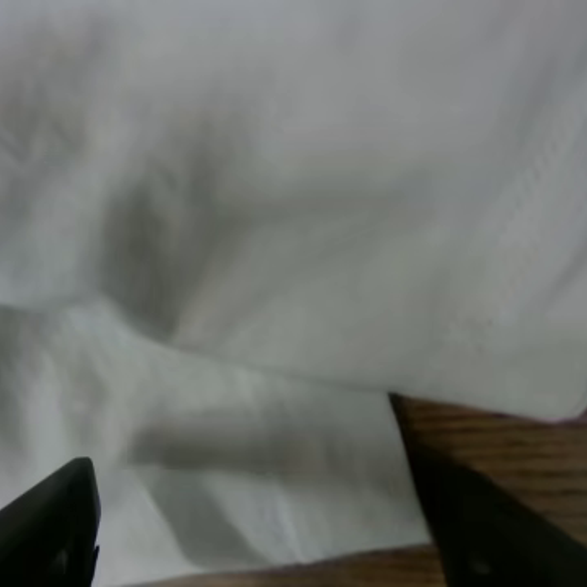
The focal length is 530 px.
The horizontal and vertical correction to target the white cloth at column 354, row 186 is 1 cm to the right and 5 cm up.
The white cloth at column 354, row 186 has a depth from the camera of 9 cm.
